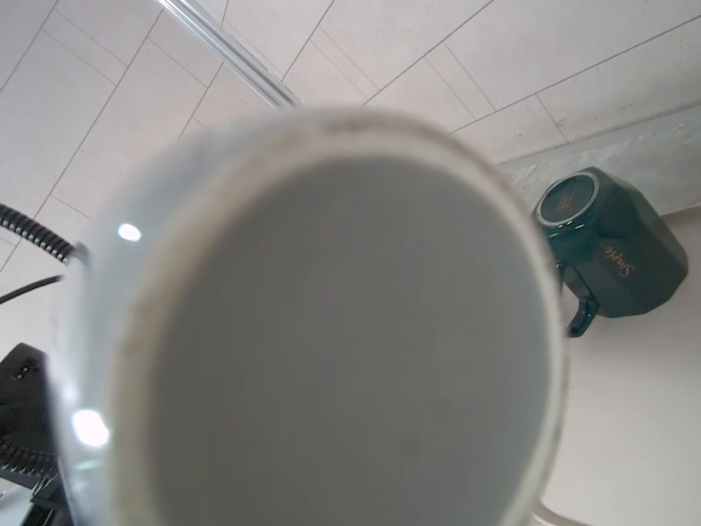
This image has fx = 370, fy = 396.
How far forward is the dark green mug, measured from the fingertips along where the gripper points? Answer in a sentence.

Only counting the approach direction, the dark green mug is forward of the fingertip plane by 8.6 in.

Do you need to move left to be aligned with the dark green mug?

no

